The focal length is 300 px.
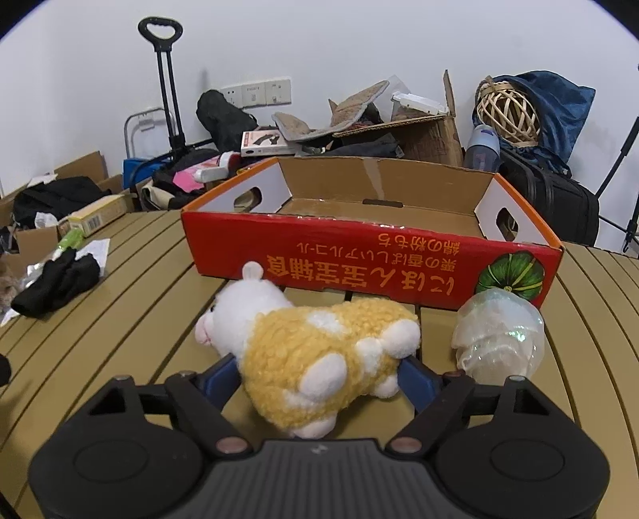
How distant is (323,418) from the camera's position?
11.9 cm

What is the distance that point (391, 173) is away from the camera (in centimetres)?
39.1

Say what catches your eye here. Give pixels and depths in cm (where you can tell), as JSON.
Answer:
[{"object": "open red cardboard box", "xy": [372, 264], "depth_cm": 22.2}, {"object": "crumpled clear plastic wad", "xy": [499, 335]}]

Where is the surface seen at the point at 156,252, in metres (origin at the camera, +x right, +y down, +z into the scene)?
(-0.219, -0.048, 0.350)

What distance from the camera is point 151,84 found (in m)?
0.834

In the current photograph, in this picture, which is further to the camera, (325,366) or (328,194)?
(328,194)

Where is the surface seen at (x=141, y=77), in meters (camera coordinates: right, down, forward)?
(-0.734, -0.862, 0.813)

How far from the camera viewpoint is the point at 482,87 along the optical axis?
601mm

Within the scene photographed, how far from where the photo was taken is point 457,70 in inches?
25.71

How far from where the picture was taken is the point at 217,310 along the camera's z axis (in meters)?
0.151

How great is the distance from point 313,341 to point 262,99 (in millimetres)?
993

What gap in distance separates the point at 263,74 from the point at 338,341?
3.301 feet

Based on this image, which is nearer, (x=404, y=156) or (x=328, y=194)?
(x=328, y=194)

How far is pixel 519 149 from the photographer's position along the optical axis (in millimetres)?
589

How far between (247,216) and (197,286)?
96 millimetres

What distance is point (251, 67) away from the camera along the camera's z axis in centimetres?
77.5

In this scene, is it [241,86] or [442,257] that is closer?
[442,257]

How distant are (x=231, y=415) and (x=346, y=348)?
0.093 m
